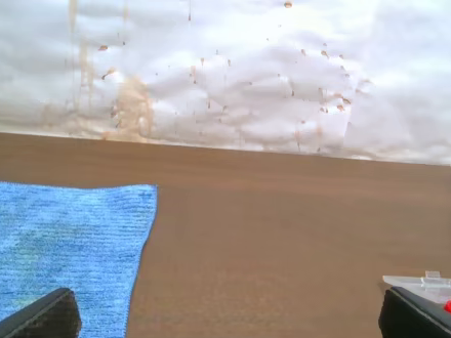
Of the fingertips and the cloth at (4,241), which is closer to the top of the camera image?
The cloth at (4,241)
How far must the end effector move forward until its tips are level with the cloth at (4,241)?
19.8 centimeters
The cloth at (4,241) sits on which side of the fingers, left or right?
Left
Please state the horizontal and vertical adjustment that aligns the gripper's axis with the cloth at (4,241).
24.1 centimeters left, 13.3 centimeters down
